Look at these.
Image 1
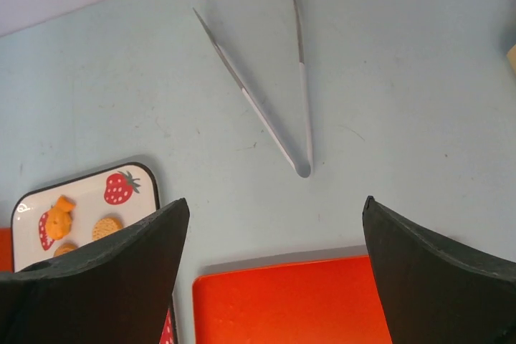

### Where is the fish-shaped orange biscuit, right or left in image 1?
left

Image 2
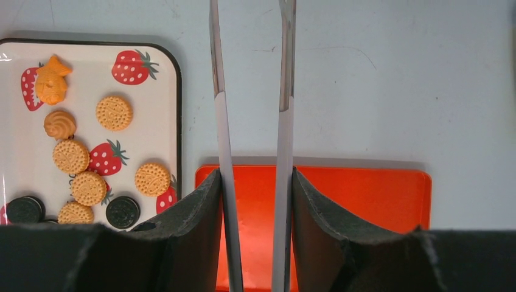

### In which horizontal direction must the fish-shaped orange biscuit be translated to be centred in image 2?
right

